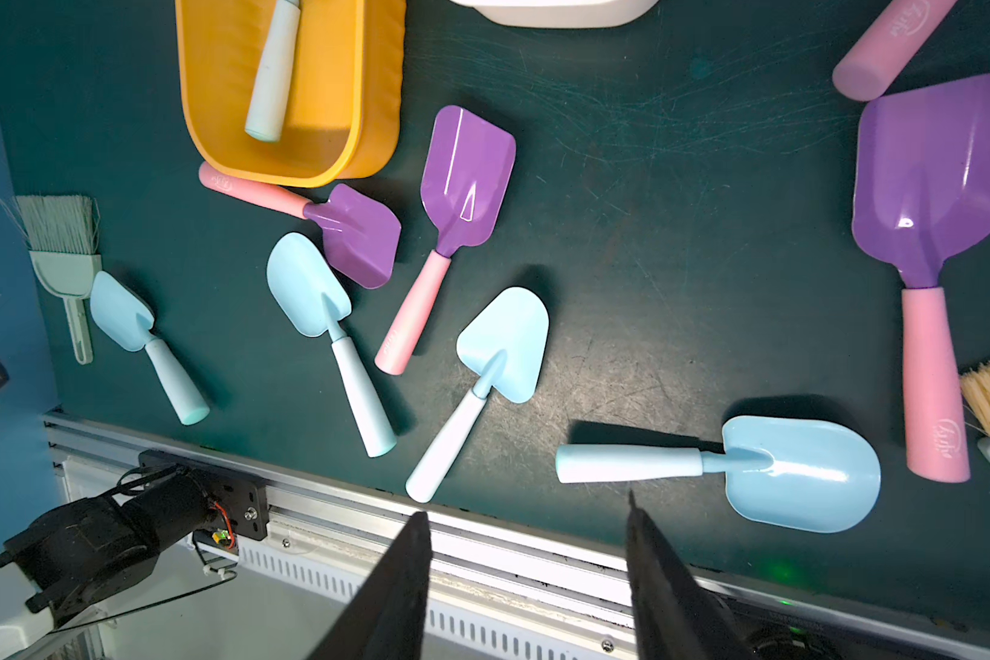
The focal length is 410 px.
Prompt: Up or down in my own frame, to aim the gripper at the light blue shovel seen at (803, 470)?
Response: For pointing at the light blue shovel seen at (803, 470), the required vertical shift in the gripper's own frame is down.

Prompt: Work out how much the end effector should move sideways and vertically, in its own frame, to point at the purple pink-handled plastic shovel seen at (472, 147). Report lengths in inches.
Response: Move the gripper 1.4 in left and 2.2 in up.

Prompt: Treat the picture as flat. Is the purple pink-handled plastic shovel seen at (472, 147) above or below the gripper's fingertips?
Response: In the picture, the purple pink-handled plastic shovel seen at (472, 147) is above the gripper's fingertips.

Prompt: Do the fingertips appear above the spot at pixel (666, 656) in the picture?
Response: Yes.

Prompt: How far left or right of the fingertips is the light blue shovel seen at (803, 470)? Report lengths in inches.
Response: 7.3 in right or so.

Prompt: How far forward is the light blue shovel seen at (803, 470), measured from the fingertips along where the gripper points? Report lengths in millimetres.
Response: 134 mm along the approach axis.

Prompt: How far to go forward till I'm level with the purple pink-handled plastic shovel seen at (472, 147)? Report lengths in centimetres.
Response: Something like 24.9 cm.

